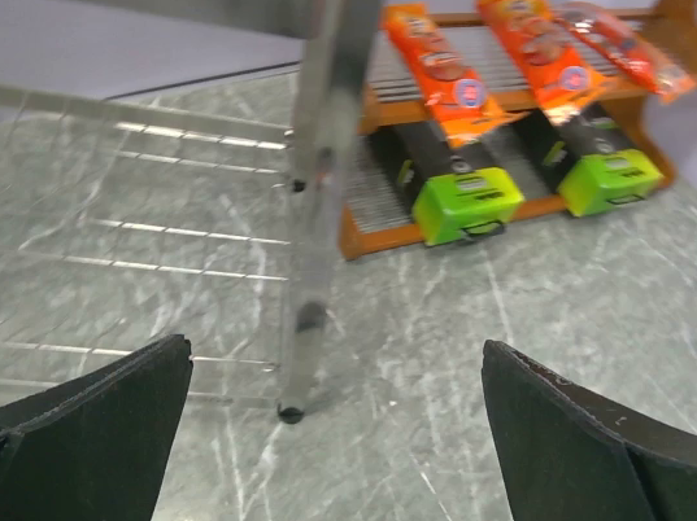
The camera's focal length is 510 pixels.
Input: What length does the orange razor pack seen at (x=592, y=23) have in inches? Return JSON.
Output: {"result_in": 6.4}
Input: Width across the orange razor pack seen at (x=592, y=23), please. I need it in inches. Return JSON.
Output: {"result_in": 1.5}
